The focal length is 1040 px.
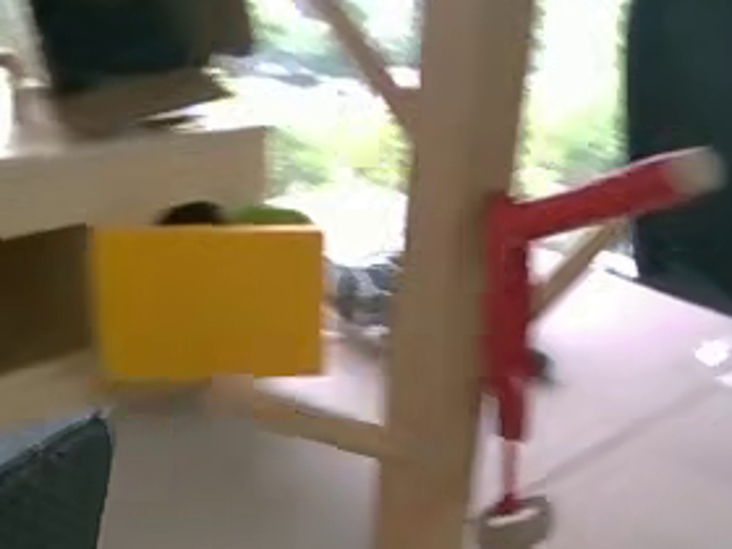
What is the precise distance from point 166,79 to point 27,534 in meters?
0.440

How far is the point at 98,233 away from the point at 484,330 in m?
0.252

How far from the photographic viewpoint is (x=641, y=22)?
1.273m

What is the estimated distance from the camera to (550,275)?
0.869 feet

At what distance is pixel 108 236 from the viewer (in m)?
0.453

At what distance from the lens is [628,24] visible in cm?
128.0

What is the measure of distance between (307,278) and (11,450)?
38.4 centimetres

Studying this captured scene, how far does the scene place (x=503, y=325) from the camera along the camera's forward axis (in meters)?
0.244

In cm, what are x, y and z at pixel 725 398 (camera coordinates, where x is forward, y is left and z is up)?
(55.2, -19.4, -6.8)

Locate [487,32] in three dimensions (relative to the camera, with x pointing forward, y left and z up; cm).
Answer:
(22.4, -2.6, 5.1)

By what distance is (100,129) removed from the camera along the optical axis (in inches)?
18.44

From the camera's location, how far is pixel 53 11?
1.572 ft

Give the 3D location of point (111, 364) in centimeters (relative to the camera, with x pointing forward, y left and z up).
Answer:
(46.7, 11.5, -4.1)

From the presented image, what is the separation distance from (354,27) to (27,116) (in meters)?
0.271

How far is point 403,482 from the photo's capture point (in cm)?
27.2

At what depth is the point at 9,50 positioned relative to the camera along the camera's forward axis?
0.482 metres
